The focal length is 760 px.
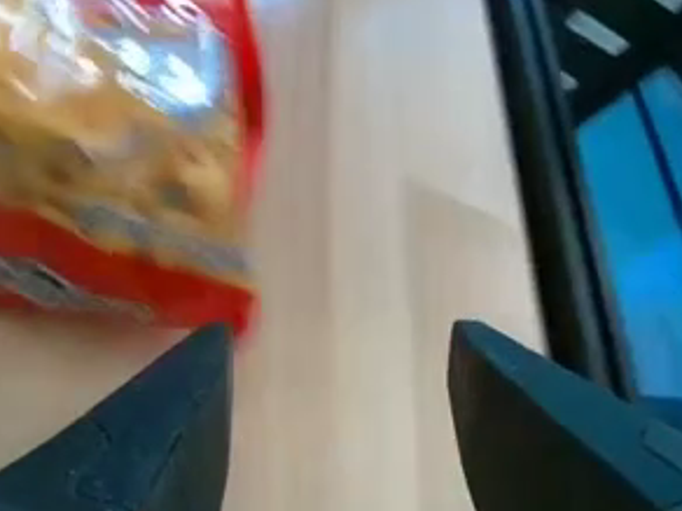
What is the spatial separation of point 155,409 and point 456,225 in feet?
0.479

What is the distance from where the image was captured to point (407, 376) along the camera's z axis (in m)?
0.172

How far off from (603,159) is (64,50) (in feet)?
7.682

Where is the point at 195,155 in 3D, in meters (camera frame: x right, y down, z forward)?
(-0.025, -0.017, 0.124)

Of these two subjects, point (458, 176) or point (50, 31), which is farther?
point (458, 176)

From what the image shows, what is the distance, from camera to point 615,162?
232.9 centimetres

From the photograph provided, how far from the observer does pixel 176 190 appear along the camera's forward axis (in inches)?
4.79

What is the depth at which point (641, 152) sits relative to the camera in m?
2.474

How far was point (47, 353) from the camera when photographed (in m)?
0.122

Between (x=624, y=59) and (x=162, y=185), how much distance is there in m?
0.485

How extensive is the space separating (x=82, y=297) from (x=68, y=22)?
4.5 centimetres

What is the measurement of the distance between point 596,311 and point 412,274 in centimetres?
6.5

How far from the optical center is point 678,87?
2.990 meters

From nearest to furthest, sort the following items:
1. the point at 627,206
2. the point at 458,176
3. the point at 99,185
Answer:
the point at 99,185, the point at 458,176, the point at 627,206

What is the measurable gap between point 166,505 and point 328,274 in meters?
0.107

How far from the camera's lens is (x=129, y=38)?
12.5cm

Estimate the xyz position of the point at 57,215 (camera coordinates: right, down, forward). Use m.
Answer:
(-0.043, -0.006, 0.109)

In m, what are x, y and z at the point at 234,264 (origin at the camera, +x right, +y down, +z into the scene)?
(-0.019, 0.002, 0.130)

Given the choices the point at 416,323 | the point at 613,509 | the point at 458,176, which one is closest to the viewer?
the point at 613,509

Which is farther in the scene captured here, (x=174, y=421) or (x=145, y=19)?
(x=145, y=19)

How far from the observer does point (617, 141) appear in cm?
242.1

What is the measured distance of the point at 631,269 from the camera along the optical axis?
2.053 meters

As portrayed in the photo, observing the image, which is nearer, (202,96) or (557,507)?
(557,507)
